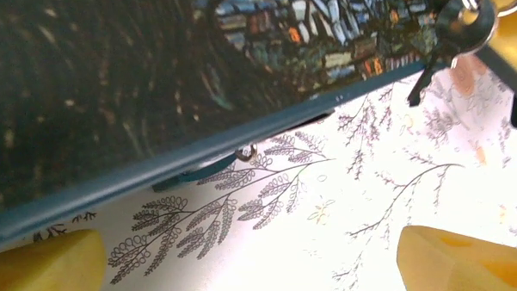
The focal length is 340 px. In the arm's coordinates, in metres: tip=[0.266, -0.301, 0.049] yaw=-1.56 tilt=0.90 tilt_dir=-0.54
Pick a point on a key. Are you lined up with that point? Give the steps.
Key: at (460, 38)
Where the gripper would land, going straight down: (199, 237)
Offset right in the picture: about 0.040 m
Offset up in the picture: about 0.054 m
Picture right, in the arm's axes = (cos(yaw), sin(yaw)) = (cos(-1.56), sin(-1.56)) = (0.011, -1.000)
Picture up, in the arm's axes = (-sin(yaw), cos(yaw)) = (1.000, 0.011)
Move = offset right * picture right + offset up * picture up = 0.040 * (0.011, -1.000) + 0.054 * (1.000, 0.011) = (0.054, -0.039) m
Goal = tip + move = (0.266, -0.301) + (0.054, -0.039) = (0.320, -0.340) m
Length of the move = sqrt(0.054^2 + (-0.039)^2) = 0.067 m
Lined up (within 0.02 m)? 0.067 >= 0.02, so no
